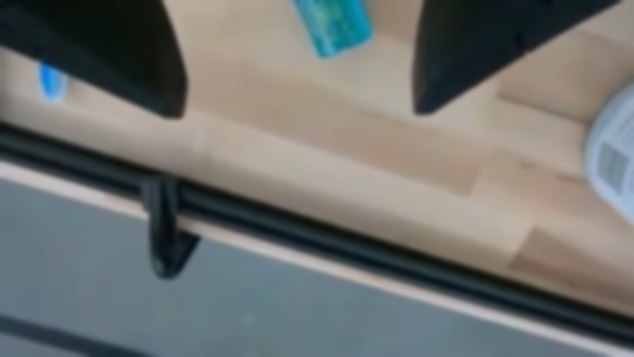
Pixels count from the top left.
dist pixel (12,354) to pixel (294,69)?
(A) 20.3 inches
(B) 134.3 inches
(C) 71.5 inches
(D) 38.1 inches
(C) 71.5 inches
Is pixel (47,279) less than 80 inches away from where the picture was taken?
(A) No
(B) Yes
(B) Yes
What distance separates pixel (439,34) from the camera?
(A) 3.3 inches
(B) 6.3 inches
(A) 3.3 inches
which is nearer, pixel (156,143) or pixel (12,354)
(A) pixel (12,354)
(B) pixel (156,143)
(B) pixel (156,143)
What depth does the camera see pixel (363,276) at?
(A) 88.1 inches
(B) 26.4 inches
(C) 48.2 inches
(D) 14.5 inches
(D) 14.5 inches
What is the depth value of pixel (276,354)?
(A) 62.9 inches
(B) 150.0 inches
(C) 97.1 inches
(A) 62.9 inches
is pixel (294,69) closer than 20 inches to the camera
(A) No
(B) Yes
(B) Yes
